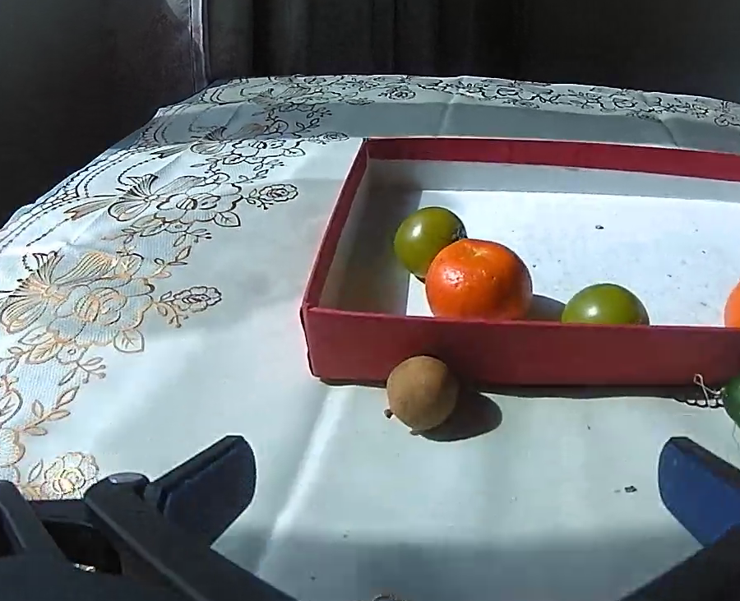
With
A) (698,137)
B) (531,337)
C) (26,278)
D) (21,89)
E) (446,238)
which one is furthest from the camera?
(21,89)

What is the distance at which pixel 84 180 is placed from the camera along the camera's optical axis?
44.1 cm

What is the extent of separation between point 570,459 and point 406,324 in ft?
0.24

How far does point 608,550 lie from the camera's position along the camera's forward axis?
165 mm

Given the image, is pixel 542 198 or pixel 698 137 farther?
pixel 698 137

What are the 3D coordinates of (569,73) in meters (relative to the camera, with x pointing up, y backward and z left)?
(0.509, -1.248, -0.432)

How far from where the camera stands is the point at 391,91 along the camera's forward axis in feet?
1.88

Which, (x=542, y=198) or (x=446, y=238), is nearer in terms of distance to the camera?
(x=446, y=238)

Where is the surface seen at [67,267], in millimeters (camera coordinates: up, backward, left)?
(18, -324, 176)

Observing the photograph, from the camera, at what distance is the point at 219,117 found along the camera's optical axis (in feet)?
1.76

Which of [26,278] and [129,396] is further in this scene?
[26,278]

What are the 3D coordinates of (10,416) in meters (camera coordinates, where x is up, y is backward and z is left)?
(-0.048, -0.225, 0.154)

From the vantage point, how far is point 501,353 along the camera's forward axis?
217 mm

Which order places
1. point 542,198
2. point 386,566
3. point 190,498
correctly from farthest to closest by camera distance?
point 542,198, point 386,566, point 190,498

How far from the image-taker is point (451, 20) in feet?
3.58

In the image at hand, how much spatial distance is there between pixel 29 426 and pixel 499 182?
293 millimetres

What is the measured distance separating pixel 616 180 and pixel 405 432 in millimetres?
236

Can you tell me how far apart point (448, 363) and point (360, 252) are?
0.361 ft

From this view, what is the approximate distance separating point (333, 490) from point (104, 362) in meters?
0.13

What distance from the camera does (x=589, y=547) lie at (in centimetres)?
16.7

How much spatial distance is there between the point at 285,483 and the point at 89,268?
7.78 inches

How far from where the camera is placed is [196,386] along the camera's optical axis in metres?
0.24

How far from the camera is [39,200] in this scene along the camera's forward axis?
16.54 inches
